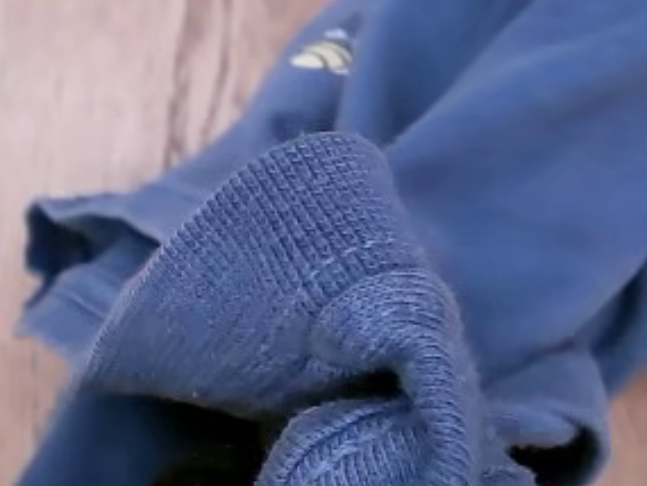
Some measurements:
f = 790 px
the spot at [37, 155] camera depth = 28.7 cm
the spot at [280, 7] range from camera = 29.9 cm
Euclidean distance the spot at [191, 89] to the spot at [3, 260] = 8.9 cm
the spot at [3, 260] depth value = 28.1 cm
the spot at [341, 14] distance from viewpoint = 28.8 cm
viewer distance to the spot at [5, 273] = 28.1 cm
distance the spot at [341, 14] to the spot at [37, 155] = 12.0 cm
